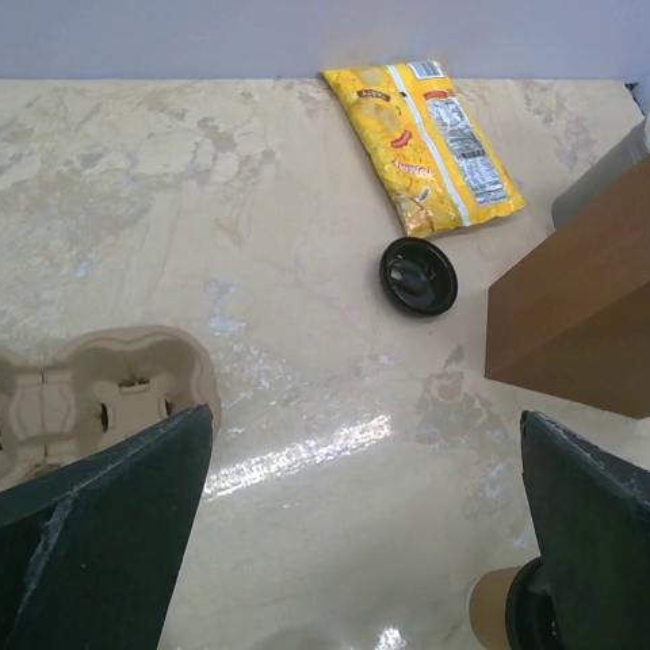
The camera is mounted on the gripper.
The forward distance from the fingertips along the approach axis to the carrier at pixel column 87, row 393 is 134 mm.
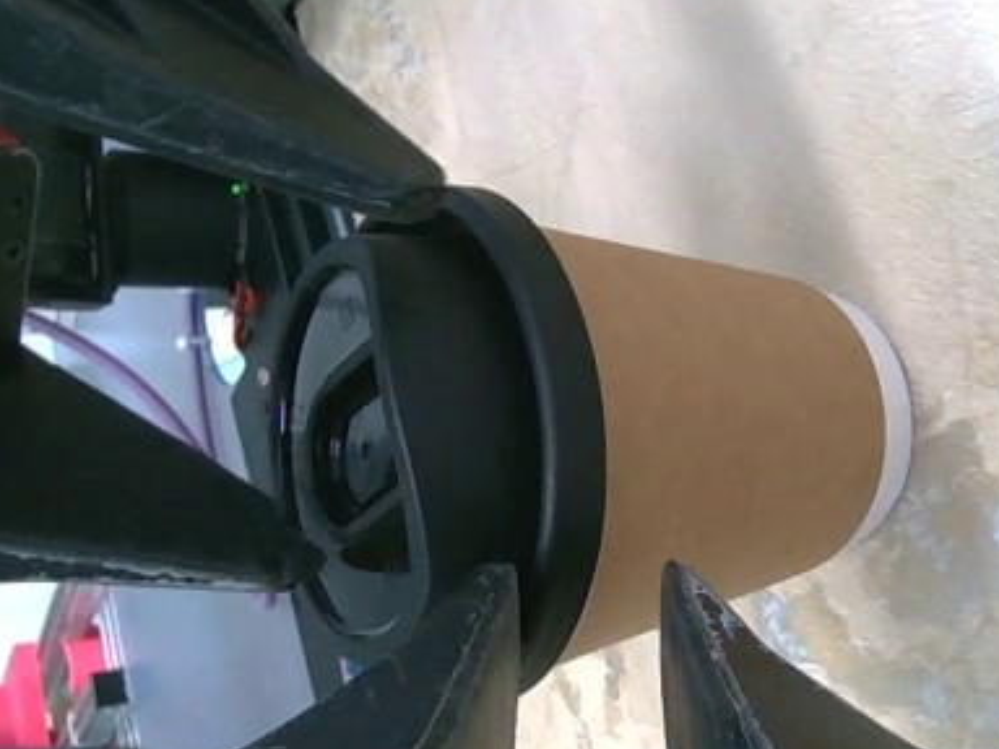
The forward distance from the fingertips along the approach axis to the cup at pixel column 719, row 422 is 28 mm.
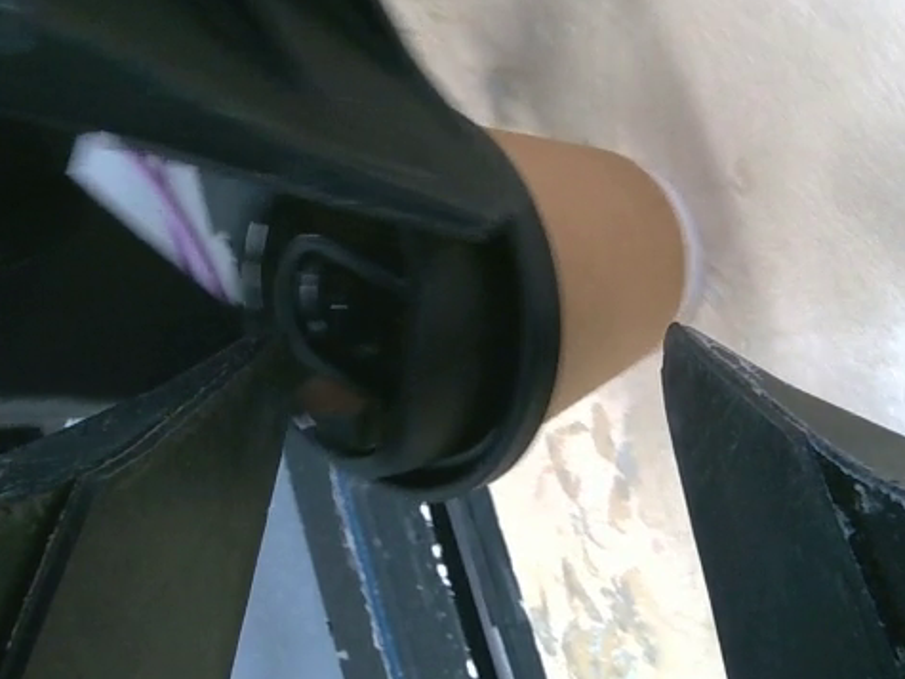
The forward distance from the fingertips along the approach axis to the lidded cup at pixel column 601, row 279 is 19 mm.
